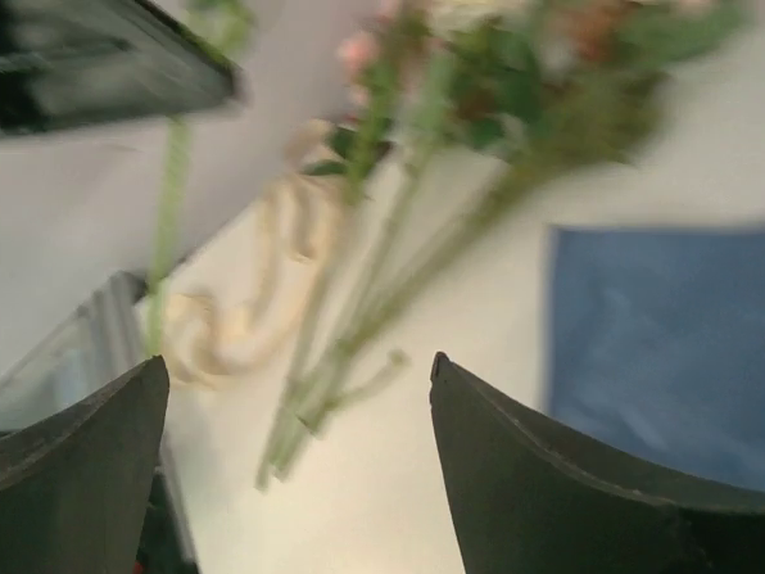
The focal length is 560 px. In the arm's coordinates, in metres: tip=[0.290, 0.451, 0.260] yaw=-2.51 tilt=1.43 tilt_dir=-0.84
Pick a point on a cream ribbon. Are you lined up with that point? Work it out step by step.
Cream ribbon: pixel (209, 328)
Where the gripper would land if it went straight down: (529, 504)
Error right in the image ~ -0.270 m
Error up in the image ~ 0.192 m
Image right, in the arm's axes = (cos(yaw), sin(yaw)) = (cos(-2.51), sin(-2.51)) = (-0.807, -0.590)
Image up, in the arm's axes = (-sin(yaw), cos(yaw)) = (0.590, -0.807)
Move = error right * image right + error up * image up = -0.270 * (-0.807, -0.590) + 0.192 * (0.590, -0.807) = (0.331, 0.004) m
Target = tip + move = (0.290, 0.451) + (0.331, 0.004) = (0.621, 0.455) m
Distance to move = sqrt(0.331**2 + 0.004**2) = 0.331 m
Lined up (within 0.02 m)? 0.331 >= 0.02, so no
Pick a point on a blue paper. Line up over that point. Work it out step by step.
Blue paper: pixel (697, 315)
Where the gripper would land if it went straight down: (529, 504)
Error right in the image ~ 0.115 m
Error up in the image ~ 0.092 m
Image right, in the arm's axes = (cos(yaw), sin(yaw)) = (cos(-2.51), sin(-2.51)) = (-0.807, -0.590)
Image up, in the arm's axes = (-sin(yaw), cos(yaw)) = (0.590, -0.807)
Move = error right * image right + error up * image up = 0.115 * (-0.807, -0.590) + 0.092 * (0.590, -0.807) = (-0.039, -0.142) m
Target = tip + move = (0.290, 0.451) + (-0.039, -0.142) = (0.251, 0.309) m
Distance to move = sqrt((-0.039)**2 + (-0.142)**2) = 0.147 m
Lined up to begin with (within 0.02 m)? 0.147 >= 0.02, so no
